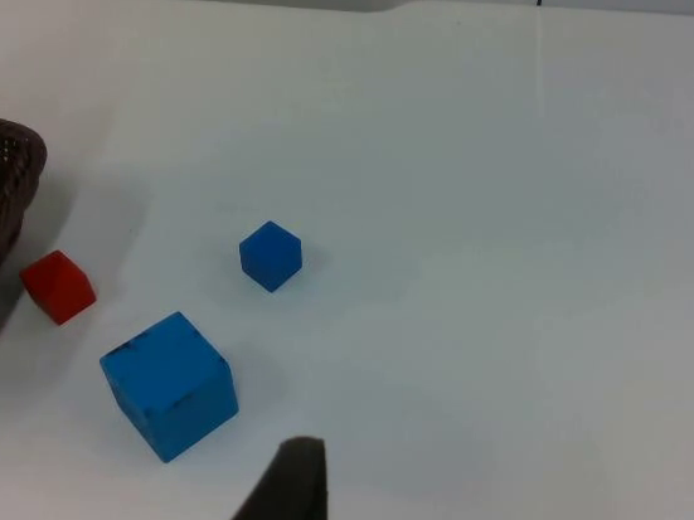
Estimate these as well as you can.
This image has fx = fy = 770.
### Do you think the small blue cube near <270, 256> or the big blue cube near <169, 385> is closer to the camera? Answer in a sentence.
The nearer one is the big blue cube.

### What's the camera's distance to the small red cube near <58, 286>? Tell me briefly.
Around 46.8 cm.

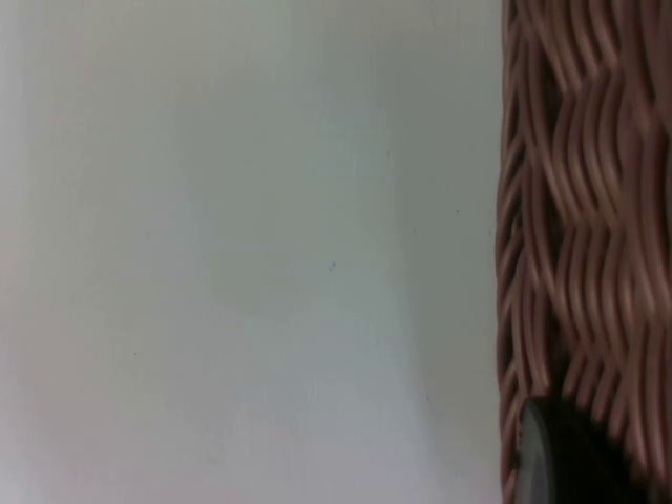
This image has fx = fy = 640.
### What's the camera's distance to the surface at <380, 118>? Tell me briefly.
Around 26.8 cm.

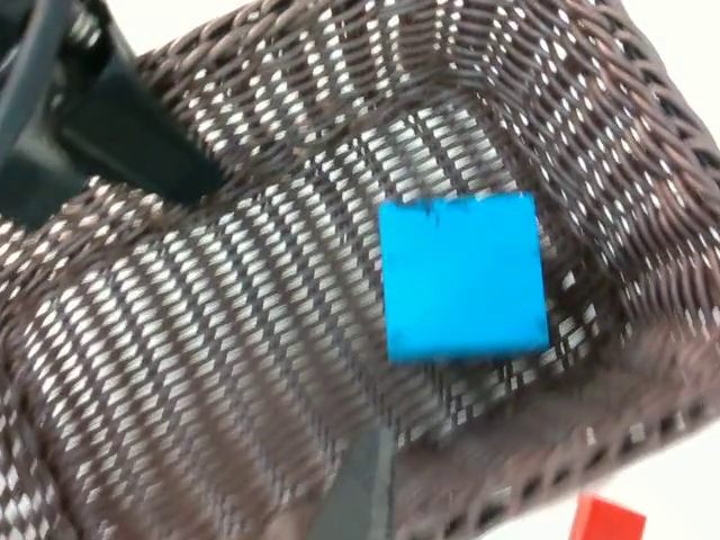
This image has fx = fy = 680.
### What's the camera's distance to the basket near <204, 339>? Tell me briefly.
Around 34.4 cm.

